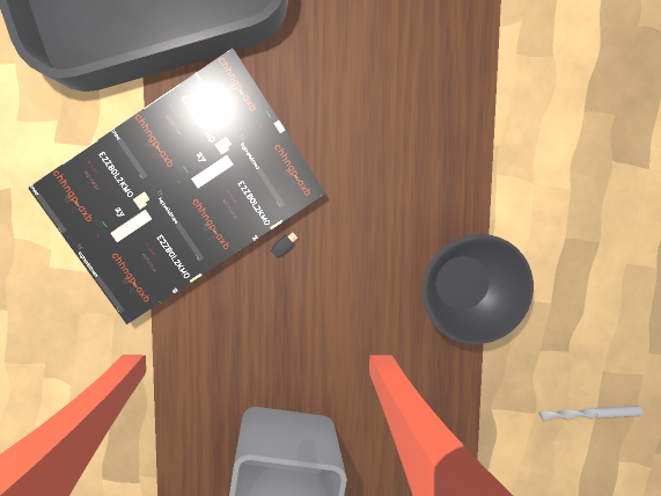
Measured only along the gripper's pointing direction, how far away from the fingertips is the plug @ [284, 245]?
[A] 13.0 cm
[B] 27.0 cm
B

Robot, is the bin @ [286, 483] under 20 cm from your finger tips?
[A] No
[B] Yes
A

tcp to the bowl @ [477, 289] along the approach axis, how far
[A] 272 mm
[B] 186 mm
A

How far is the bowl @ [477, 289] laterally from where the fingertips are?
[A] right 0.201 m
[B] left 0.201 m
A

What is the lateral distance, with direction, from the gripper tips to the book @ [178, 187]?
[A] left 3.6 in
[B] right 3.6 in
A

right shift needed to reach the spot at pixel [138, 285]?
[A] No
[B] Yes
A

